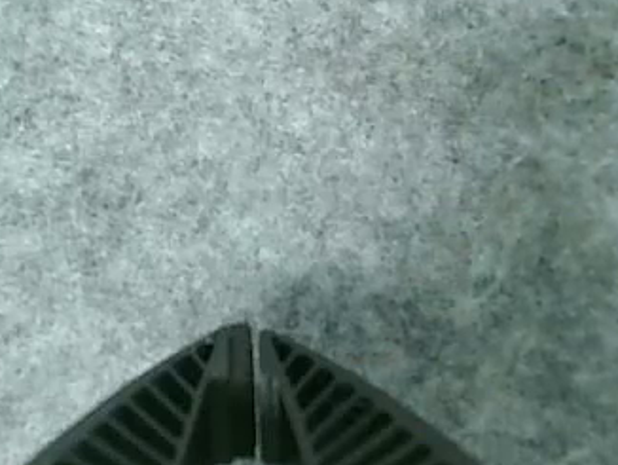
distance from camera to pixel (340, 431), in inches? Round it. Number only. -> 4
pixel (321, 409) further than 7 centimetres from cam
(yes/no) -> Yes
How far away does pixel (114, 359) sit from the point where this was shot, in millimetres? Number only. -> 156
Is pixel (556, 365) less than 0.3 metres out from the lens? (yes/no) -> Yes
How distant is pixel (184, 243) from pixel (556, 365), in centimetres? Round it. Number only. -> 7
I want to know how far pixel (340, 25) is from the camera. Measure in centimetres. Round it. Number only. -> 16
